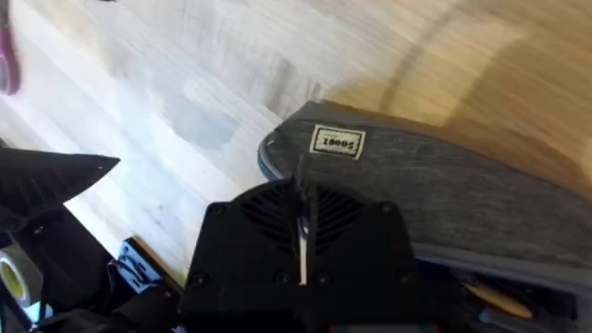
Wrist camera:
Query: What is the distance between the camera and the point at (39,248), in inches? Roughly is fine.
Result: 24 inches
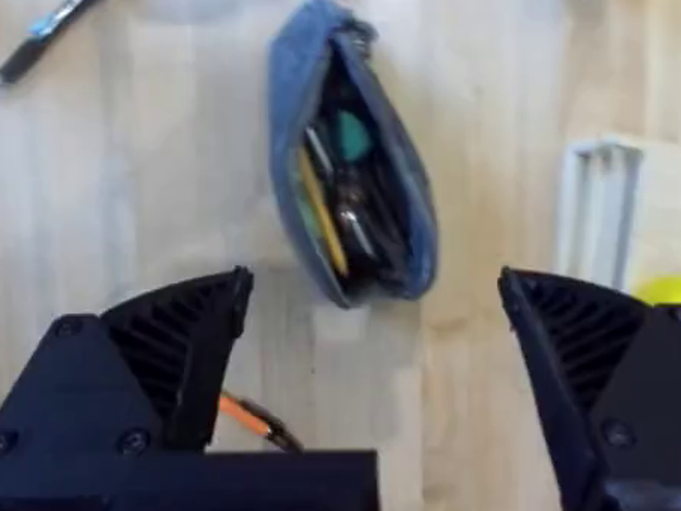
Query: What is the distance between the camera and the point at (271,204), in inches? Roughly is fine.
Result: 18 inches
